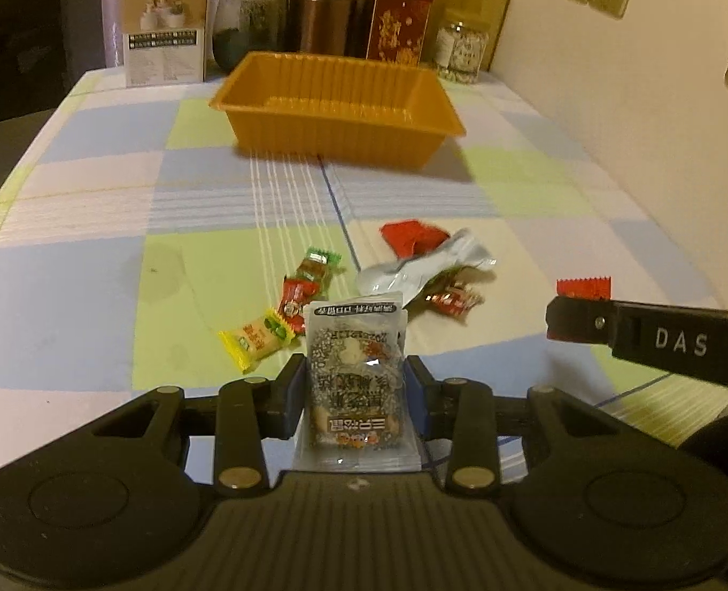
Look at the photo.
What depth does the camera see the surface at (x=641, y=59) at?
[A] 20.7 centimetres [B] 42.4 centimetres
[B]

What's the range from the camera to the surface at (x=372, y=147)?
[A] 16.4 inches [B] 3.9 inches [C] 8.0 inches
[A]

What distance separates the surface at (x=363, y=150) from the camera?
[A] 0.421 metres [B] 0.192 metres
[A]

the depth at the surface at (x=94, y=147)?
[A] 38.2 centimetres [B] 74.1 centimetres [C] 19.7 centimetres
[A]

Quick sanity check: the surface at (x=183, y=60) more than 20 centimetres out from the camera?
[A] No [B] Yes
[B]

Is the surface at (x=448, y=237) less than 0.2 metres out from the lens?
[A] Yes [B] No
[B]

